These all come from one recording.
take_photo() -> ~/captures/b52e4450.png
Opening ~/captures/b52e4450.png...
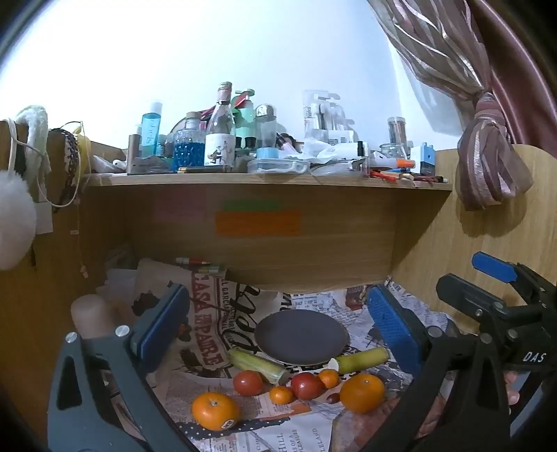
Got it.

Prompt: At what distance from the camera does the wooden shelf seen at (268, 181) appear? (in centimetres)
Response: About 30.2 cm from the camera.

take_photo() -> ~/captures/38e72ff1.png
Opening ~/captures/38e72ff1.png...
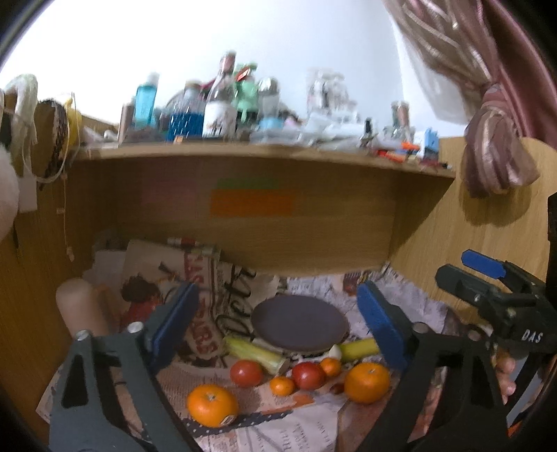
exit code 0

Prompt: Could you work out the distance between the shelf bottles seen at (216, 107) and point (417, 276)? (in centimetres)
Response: I get 58.9 cm.

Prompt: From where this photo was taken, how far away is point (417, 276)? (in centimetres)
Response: Around 47.1 cm.

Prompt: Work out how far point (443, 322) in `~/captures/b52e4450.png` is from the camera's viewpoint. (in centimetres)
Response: The depth is 35.3 cm.

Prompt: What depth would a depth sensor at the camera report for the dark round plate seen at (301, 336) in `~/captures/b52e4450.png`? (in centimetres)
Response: Maybe 41.6 cm.

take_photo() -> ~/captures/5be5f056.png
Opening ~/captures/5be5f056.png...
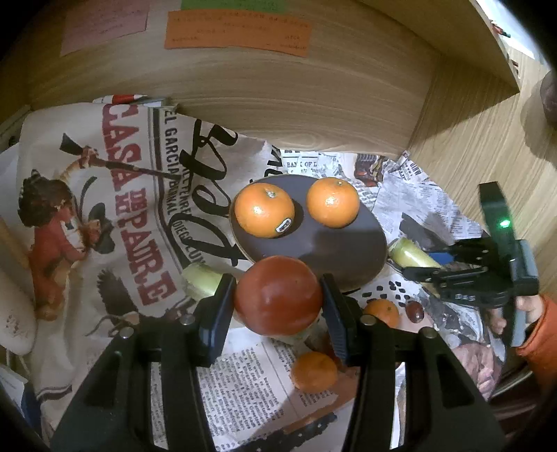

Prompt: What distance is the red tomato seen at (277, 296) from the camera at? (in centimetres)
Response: It's 9.5 cm away.

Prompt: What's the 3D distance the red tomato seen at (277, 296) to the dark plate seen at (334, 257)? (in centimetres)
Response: 15.0 cm or so.

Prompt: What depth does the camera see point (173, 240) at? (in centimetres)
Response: Close to 21.3 cm.

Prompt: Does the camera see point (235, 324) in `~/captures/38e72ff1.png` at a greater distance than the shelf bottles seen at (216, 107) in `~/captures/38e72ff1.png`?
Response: yes

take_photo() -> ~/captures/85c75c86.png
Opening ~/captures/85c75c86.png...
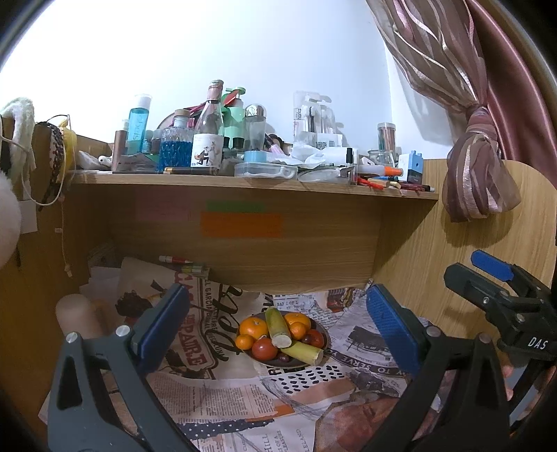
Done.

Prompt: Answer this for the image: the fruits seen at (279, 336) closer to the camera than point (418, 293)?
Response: yes

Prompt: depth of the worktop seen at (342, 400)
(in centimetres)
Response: Close to 24.9 cm.

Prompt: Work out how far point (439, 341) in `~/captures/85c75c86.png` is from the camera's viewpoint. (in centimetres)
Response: It's about 5.4 cm away.

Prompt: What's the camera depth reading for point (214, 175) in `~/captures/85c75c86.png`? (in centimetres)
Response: About 30.0 cm from the camera.

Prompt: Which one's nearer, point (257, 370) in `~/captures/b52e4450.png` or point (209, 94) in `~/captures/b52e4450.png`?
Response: That's point (257, 370) in `~/captures/b52e4450.png`.

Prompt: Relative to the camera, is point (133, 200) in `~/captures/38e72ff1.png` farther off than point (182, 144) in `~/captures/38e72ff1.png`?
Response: yes

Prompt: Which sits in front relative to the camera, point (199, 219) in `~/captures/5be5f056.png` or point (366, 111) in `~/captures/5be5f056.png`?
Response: The nearer one is point (199, 219) in `~/captures/5be5f056.png`.

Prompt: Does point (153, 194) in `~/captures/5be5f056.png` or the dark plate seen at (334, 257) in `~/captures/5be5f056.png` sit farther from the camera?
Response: The dark plate seen at (334, 257) in `~/captures/5be5f056.png` is deeper.

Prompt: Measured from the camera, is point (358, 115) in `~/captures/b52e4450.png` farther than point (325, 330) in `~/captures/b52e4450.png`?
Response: yes

